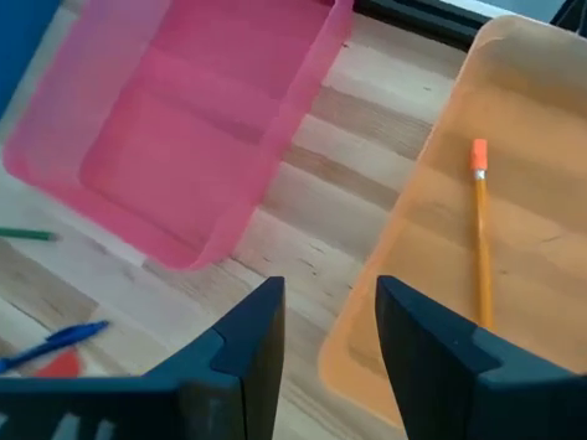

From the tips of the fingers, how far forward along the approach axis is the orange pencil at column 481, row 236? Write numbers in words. seventeen centimetres
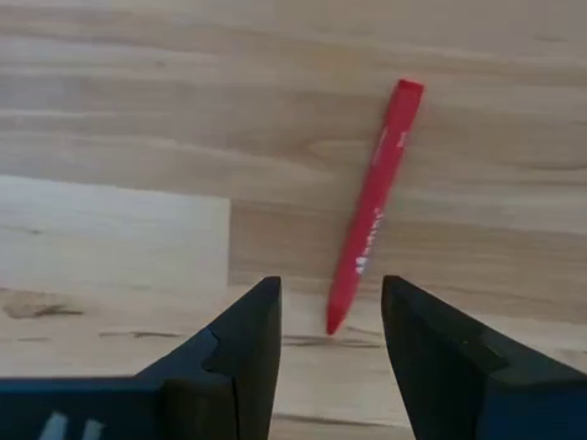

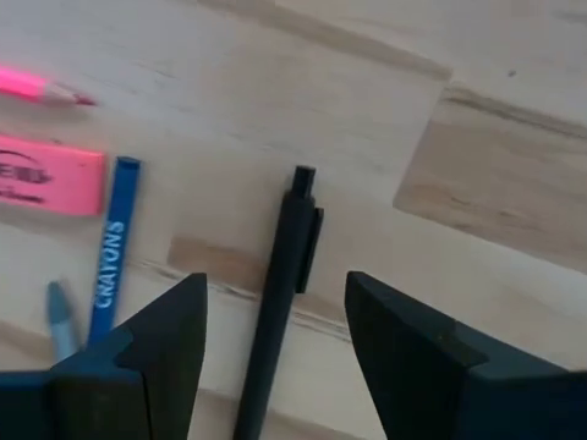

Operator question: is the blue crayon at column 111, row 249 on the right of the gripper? no
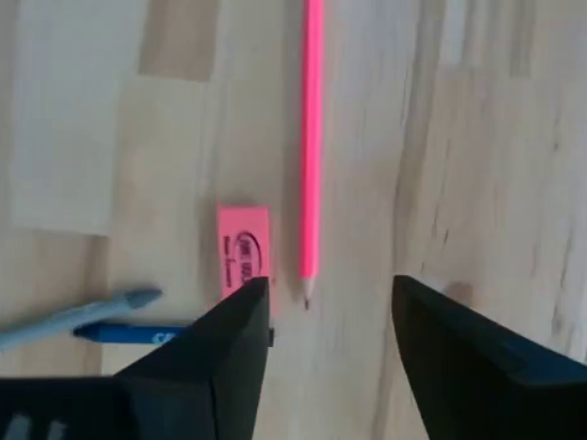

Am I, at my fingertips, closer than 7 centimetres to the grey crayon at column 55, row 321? no
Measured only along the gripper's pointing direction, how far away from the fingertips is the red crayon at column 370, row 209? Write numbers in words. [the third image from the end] three centimetres
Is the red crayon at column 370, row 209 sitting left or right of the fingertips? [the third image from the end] right
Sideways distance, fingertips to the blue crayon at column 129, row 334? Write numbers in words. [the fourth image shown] eight centimetres to the left
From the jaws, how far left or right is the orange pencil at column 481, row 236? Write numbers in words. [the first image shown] twelve centimetres to the right
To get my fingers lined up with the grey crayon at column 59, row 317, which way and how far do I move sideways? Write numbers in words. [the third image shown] eight centimetres to the left
